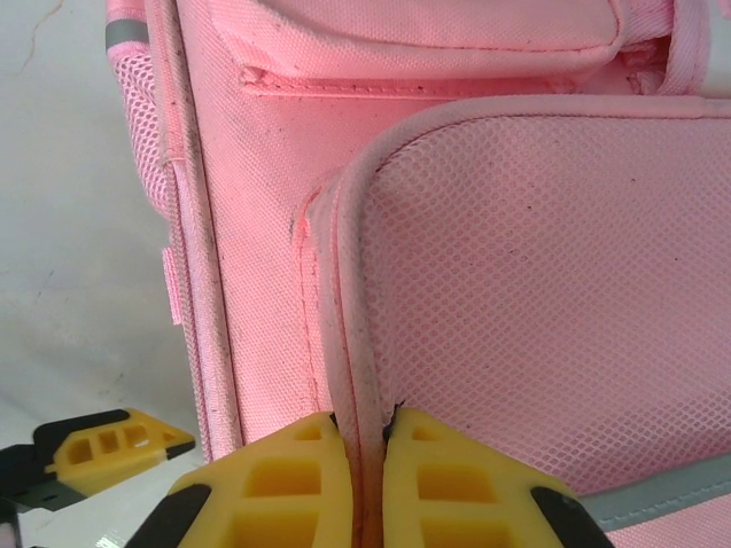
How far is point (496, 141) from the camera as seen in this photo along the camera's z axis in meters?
0.09

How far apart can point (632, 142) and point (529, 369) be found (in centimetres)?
5.7

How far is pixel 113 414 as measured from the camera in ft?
0.74

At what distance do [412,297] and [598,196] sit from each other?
0.05m

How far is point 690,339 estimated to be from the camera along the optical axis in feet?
0.35

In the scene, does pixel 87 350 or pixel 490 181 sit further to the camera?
pixel 87 350

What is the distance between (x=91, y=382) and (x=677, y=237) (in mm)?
349

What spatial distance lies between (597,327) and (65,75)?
0.36 m

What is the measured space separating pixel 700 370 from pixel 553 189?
58 millimetres

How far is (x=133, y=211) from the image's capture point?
30.0 centimetres

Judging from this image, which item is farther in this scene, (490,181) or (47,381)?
(47,381)

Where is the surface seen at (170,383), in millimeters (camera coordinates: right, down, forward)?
(-131, 74, 300)

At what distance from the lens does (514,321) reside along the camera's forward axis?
0.320 feet

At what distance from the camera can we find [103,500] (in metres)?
0.32

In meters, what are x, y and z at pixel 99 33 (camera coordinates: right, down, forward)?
(-0.180, -0.163, 0.299)

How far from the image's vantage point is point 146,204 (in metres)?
0.30

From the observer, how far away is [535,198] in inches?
3.75

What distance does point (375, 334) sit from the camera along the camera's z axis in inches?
3.31

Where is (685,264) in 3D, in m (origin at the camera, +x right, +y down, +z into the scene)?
(0.076, -0.002, 0.107)

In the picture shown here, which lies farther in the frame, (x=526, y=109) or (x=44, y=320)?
(x=44, y=320)

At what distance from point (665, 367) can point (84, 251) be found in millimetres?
338
